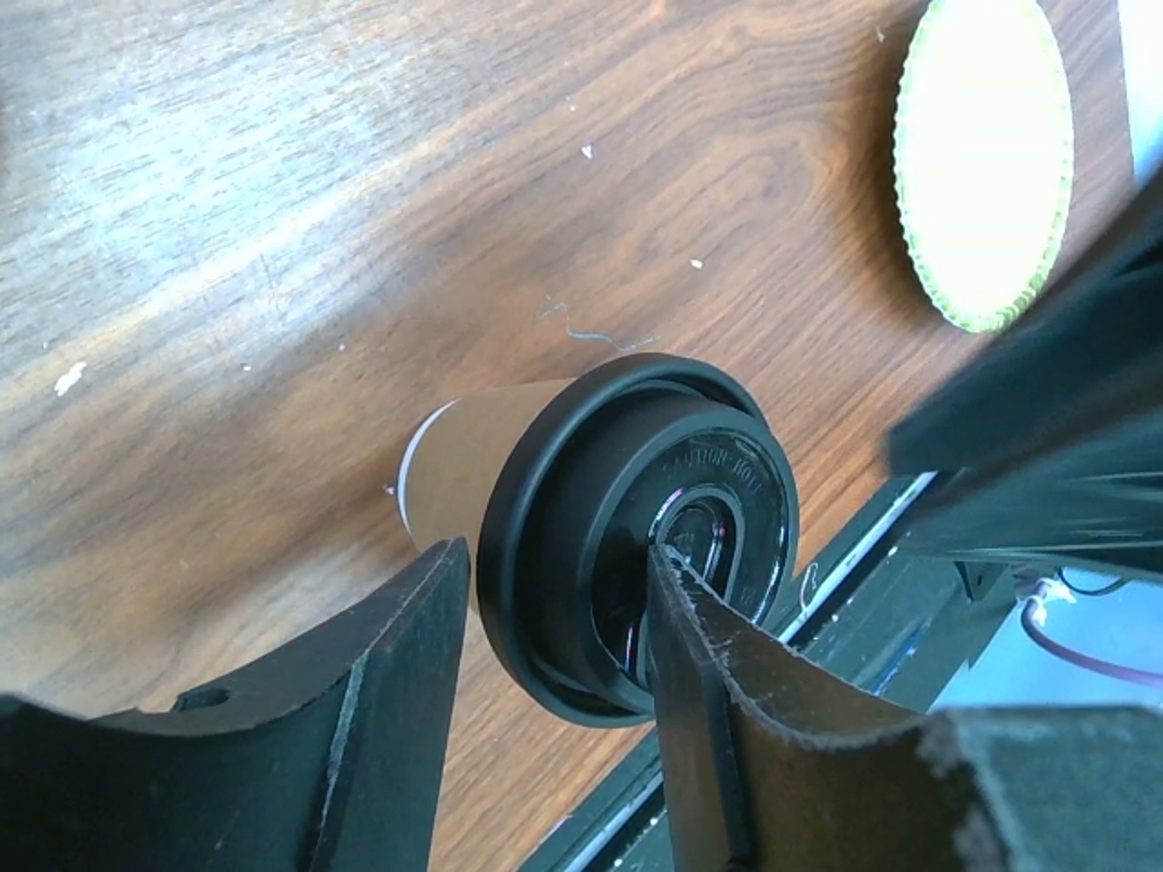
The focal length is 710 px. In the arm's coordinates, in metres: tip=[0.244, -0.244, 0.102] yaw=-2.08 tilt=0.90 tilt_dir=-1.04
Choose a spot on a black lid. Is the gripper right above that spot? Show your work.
Black lid: pixel (651, 449)
Going straight down, the gripper lands at: (554, 558)
Gap right in the image: about 0.015 m
Gap up in the image: about 0.024 m
Image right, in the arm's axes = (cos(yaw), sin(yaw)) = (cos(-2.08), sin(-2.08)) = (-0.487, -0.873)
Image up, in the arm's axes = (-sin(yaw), cos(yaw)) = (0.873, -0.487)
Move = gap right * image right + gap up * image up = 0.015 * (-0.487, -0.873) + 0.024 * (0.873, -0.487) = (0.014, -0.025) m
New position = tip + move = (0.244, -0.244) + (0.014, -0.025) = (0.258, -0.269) m
Length of the move = sqrt(0.014^2 + (-0.025)^2) = 0.029 m
Lined up (within 0.02 m)? 0.029 >= 0.02, so no
